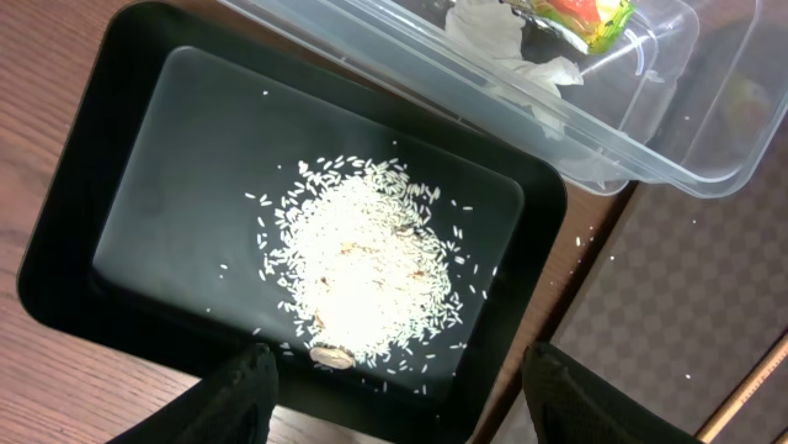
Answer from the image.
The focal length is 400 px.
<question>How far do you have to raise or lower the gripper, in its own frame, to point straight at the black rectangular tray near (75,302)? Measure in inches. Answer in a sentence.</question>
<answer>The gripper's vertical error to the black rectangular tray near (75,302), expressed in its own frame, is 3.0 in down.</answer>
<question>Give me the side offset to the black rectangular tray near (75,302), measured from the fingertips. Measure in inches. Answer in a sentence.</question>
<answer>The side offset from the fingertips to the black rectangular tray near (75,302) works out to 7.6 in to the left.</answer>
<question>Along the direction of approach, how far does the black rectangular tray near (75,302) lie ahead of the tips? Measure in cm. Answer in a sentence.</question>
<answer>In the pointing direction, the distance still to close between the jaws and the black rectangular tray near (75,302) is 12.1 cm.</answer>
